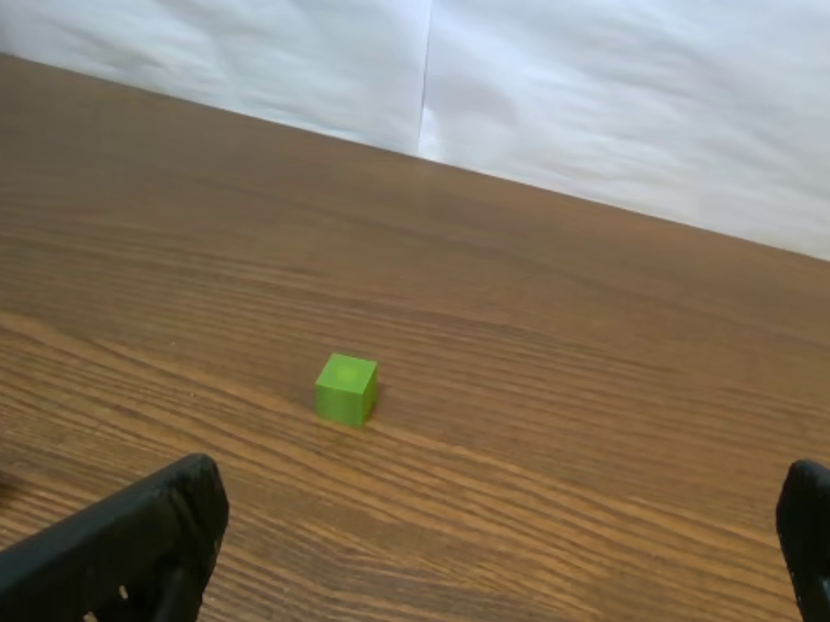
Can you tell me the distance from the gripper's fingers to the green cube?

231 millimetres.

